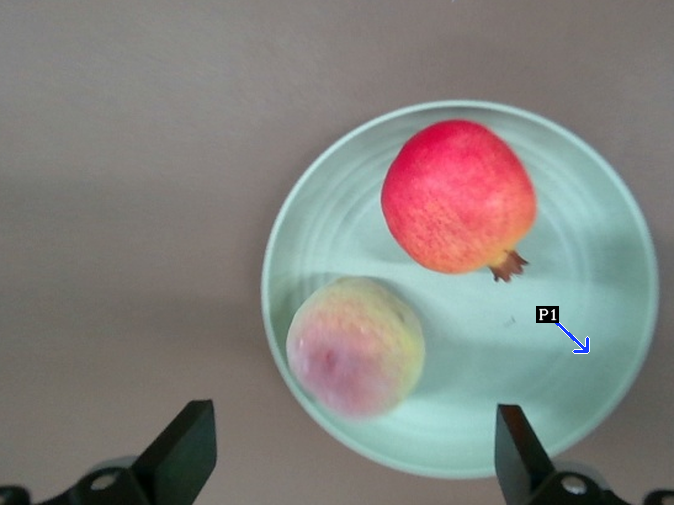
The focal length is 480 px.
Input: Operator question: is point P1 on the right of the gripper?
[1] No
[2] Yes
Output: 2
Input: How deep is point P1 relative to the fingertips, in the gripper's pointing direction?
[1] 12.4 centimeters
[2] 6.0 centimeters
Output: 1
